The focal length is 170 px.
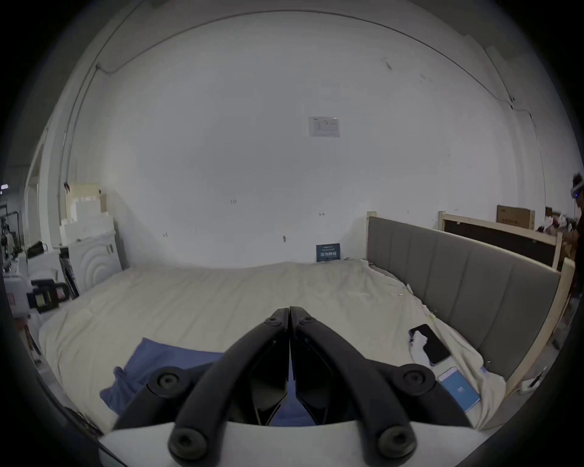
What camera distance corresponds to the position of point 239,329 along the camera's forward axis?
538 mm

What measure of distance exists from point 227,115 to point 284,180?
673mm

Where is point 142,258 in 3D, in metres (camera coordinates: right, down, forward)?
(-1.386, 0.224, 1.191)

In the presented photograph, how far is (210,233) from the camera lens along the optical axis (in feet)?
3.857

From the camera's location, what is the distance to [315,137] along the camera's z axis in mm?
1079

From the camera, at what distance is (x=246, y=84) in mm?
973

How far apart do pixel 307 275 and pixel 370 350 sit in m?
0.594

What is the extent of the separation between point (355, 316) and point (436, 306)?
1.014ft

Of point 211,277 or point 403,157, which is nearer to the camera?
point 211,277

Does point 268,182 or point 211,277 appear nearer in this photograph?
point 211,277

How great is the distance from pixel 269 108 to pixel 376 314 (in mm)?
1371

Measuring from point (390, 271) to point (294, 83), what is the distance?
4.721ft

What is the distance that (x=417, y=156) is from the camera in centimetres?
110.8

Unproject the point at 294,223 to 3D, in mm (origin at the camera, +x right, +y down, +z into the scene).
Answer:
(13, -76, 1183)

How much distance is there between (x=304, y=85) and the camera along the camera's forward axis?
3.249ft

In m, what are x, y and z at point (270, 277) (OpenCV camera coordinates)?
(-0.128, 0.251, 0.975)

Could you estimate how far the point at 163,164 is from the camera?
3.478ft

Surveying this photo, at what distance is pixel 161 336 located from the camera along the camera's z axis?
1.432 ft

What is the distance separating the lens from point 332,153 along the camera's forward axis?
110.4 cm

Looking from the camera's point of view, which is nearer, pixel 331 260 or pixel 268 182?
pixel 268 182

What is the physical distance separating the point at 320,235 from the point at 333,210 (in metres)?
0.199
